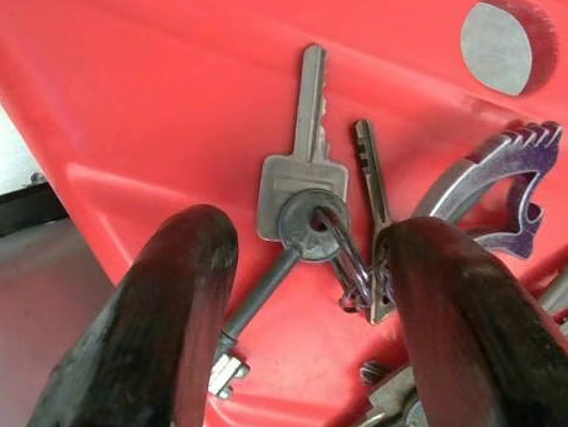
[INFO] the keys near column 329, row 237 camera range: 4.6 inches.
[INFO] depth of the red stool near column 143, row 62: 4.4 inches.
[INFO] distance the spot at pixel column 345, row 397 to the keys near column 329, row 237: 2.0 inches.
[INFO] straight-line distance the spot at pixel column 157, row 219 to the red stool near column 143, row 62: 1.4 inches.
